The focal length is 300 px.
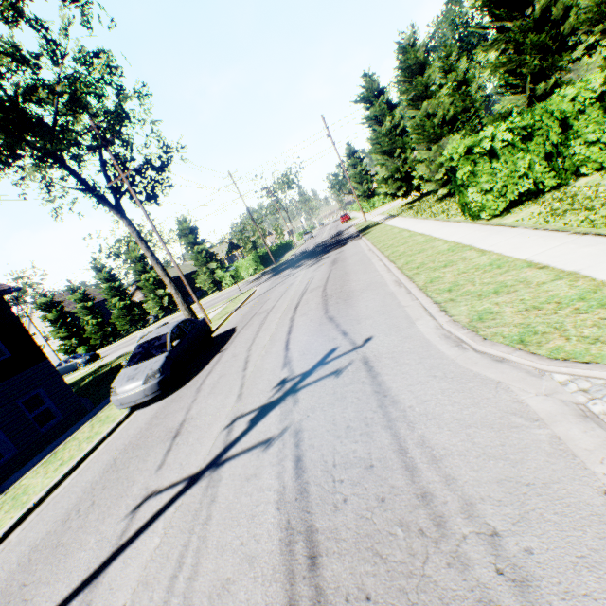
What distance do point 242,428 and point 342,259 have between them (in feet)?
44.6

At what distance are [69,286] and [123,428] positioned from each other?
44.8 meters

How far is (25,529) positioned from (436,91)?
2444 centimetres

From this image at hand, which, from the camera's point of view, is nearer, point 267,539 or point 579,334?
point 267,539

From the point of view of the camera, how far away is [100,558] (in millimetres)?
3936

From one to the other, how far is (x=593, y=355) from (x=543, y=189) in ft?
34.4

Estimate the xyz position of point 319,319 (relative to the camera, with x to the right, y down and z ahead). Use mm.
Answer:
(494, 494, 9039)

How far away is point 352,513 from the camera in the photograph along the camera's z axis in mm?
2875

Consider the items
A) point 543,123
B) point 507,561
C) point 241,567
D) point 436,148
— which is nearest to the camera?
point 507,561

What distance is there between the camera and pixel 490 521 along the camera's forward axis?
2.30m

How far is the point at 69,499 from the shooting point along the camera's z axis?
5.88 m

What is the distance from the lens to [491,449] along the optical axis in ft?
9.27

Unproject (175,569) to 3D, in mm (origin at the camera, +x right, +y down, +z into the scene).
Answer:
(-1355, 2835, 3223)

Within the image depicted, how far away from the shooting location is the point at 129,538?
4031 millimetres

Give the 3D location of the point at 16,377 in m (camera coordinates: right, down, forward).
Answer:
(-11.76, 3.05, 12.45)

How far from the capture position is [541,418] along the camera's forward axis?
288 centimetres

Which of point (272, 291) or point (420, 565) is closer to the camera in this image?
point (420, 565)

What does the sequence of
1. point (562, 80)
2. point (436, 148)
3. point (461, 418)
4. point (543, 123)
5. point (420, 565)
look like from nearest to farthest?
point (420, 565) < point (461, 418) < point (543, 123) < point (562, 80) < point (436, 148)

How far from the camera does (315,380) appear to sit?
5684mm

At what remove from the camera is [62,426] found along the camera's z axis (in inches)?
521

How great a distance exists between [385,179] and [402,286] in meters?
24.6

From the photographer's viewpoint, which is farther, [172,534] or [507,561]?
[172,534]

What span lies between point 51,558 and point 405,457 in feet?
17.6
